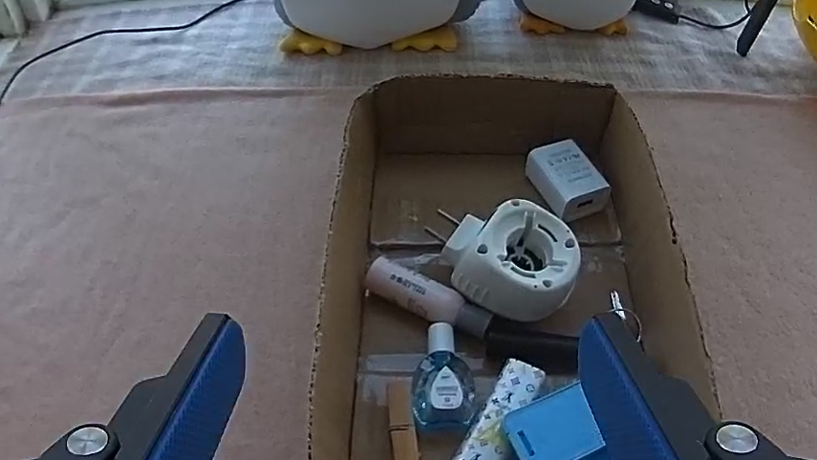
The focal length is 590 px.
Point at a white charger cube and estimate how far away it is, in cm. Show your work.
Position in the image: (566, 176)
Opposite edges: (541, 146), (592, 214)
Apparent span = sqrt((592 - 541)^2 + (214 - 146)^2) = 85 px
Actual span ≈ 5.3 cm
Depth = focal length * actual span / apparent span = 590 * 5.3 / 85 = 36.8 cm
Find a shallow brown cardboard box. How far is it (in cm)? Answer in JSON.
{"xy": [341, 201], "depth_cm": 30.3}
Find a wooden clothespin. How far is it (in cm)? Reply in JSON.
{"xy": [404, 441], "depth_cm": 25.2}
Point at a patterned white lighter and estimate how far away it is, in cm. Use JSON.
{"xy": [486, 431], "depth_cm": 25.4}
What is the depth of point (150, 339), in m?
0.307
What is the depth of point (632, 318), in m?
0.309
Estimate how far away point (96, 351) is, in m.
0.299
